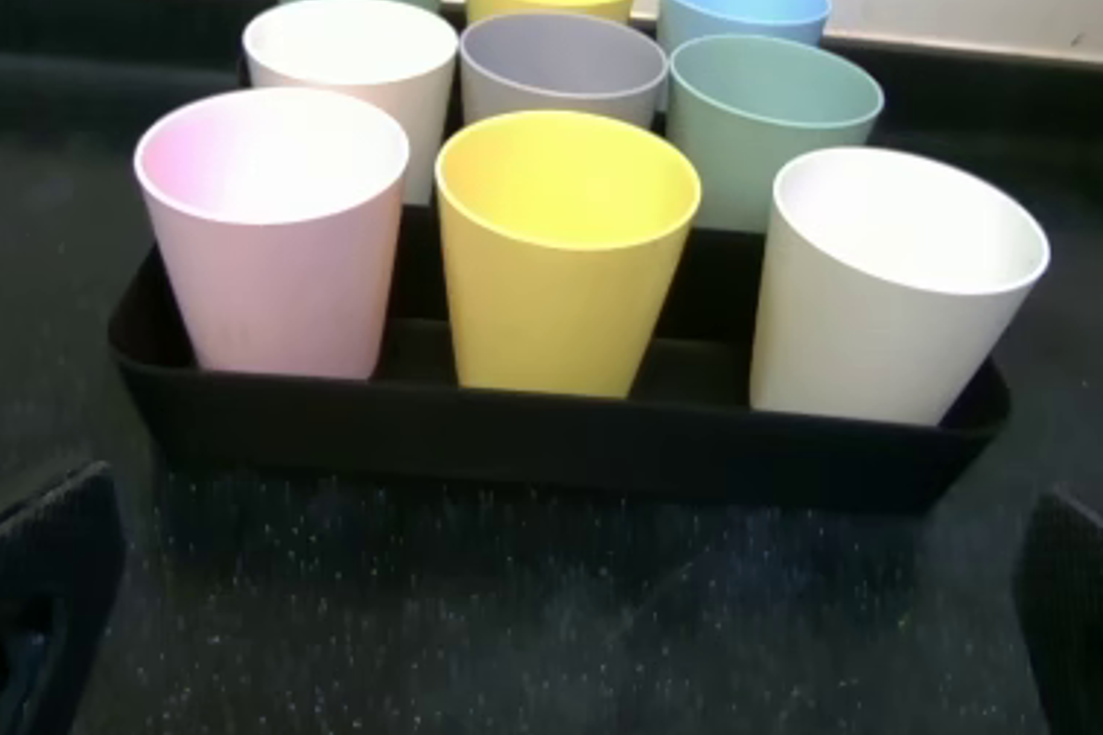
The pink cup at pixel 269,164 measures six centimetres across.
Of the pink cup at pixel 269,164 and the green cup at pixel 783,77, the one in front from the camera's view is the pink cup.
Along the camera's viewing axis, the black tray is twenty-six centimetres out.
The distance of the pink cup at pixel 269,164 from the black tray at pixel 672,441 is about fifteen centimetres.
